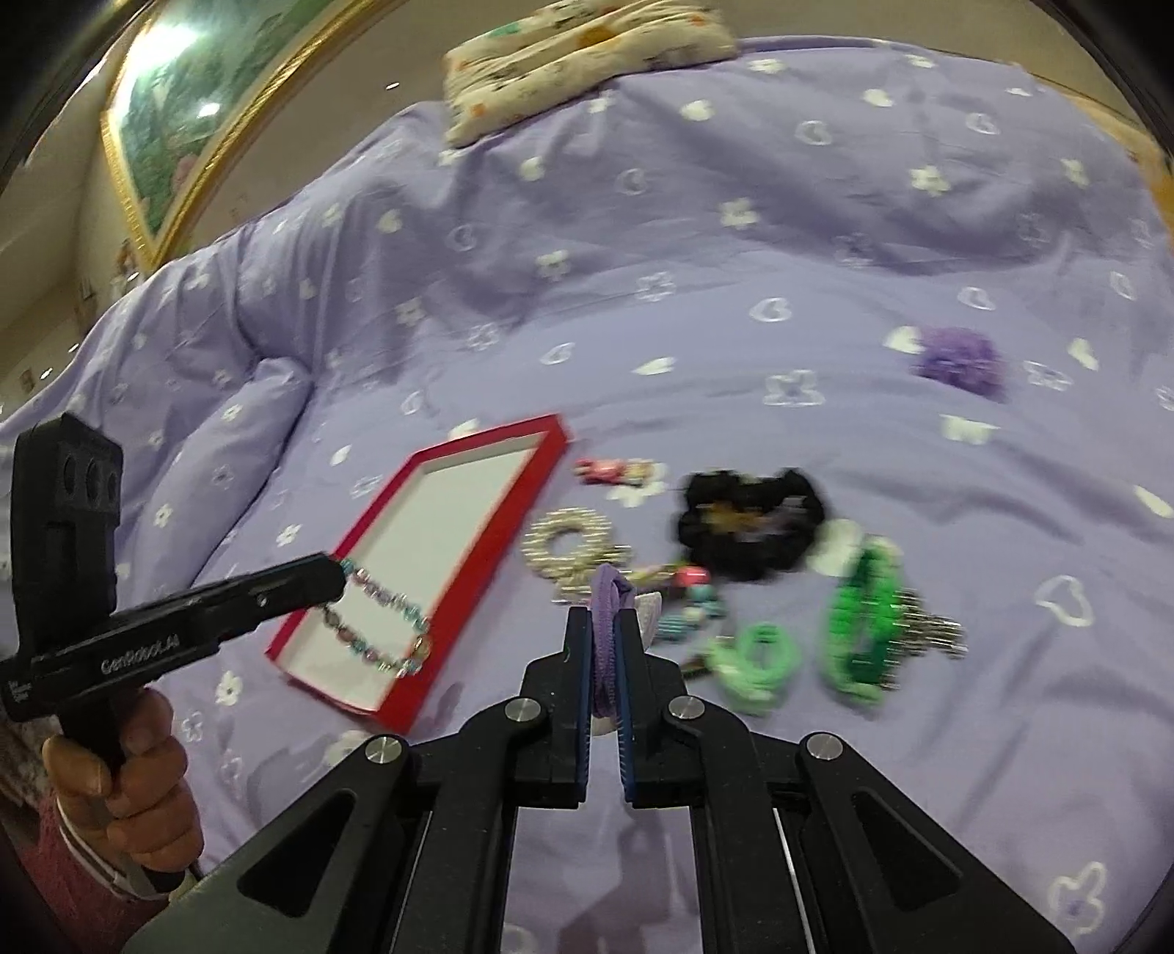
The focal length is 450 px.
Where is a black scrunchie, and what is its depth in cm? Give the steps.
Location: (789, 498)
Edges: (751, 477), (752, 581)
Size in the image = √((752 − 751)² + (581 − 477)²) = 104 px
True size ≈ 5.5 cm
Distance = focal length × true size / size in the image = 450 × 5.5 / 104 = 23.8 cm
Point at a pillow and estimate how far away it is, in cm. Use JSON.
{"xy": [226, 461], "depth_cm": 60.6}
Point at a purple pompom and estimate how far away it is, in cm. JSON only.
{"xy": [963, 359], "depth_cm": 24.2}
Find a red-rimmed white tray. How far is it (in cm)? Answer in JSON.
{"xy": [434, 534], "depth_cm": 38.8}
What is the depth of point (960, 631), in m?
0.150
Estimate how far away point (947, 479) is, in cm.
20.4
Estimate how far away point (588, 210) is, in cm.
49.8
